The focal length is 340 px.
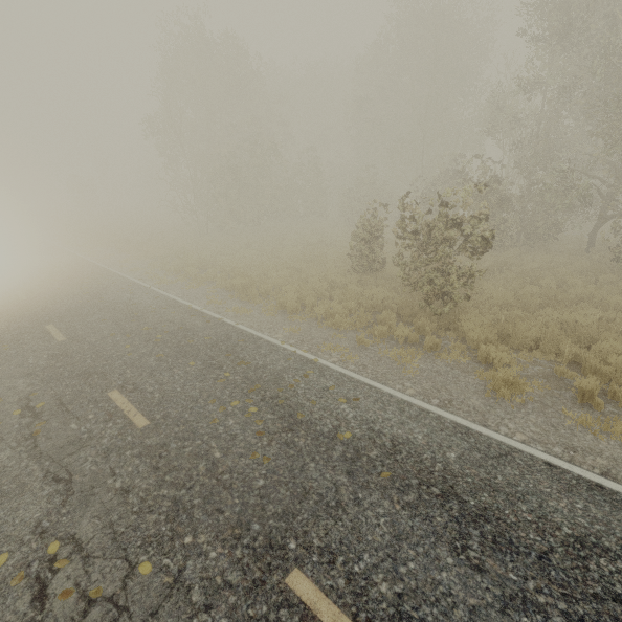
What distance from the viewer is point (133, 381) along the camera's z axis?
6979mm

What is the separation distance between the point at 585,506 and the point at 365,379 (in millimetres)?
3800

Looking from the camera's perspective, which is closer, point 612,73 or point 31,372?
point 31,372

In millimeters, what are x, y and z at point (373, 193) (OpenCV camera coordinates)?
(5021, -9449, 26656)

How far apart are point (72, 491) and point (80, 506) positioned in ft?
1.07

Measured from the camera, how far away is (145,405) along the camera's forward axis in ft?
20.4

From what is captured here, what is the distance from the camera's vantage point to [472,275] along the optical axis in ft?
29.9

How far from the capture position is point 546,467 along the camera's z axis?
4716 mm

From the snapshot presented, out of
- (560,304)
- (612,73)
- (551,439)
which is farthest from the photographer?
(612,73)

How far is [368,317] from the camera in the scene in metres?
9.60

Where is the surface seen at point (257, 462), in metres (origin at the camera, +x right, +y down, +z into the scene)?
(-0.78, 2.19, 4.90)

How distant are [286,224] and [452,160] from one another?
14317 mm

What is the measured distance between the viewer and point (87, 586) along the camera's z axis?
11.5 ft

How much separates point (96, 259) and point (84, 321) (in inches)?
422

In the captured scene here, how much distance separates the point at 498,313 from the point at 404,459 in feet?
23.9

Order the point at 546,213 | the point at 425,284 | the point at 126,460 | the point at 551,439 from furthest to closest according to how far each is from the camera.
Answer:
the point at 546,213 → the point at 425,284 → the point at 551,439 → the point at 126,460

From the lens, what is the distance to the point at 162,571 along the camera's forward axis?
3.60 m

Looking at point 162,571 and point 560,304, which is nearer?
point 162,571

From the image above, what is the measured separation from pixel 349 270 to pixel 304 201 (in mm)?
16784

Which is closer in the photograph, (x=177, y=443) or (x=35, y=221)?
(x=177, y=443)

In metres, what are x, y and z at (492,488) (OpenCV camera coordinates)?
(2.42, 2.35, 4.39)

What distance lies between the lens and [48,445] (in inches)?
213
